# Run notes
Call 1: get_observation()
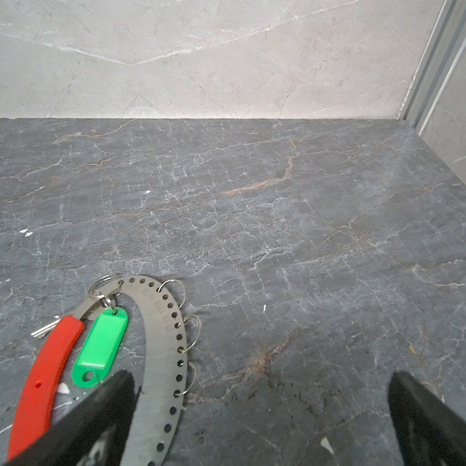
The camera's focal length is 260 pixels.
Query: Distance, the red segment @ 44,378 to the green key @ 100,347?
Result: 3.2 cm
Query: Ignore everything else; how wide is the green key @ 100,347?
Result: 2.4 cm
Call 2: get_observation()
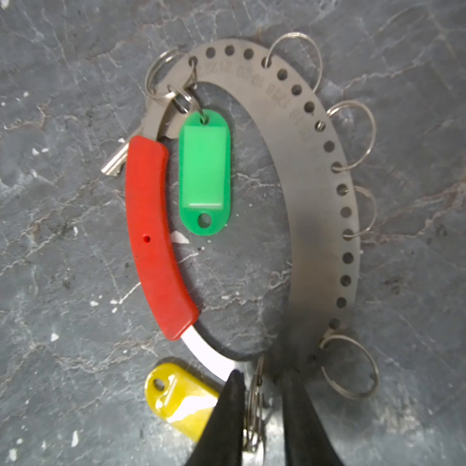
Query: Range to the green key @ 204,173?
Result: 11.1 cm
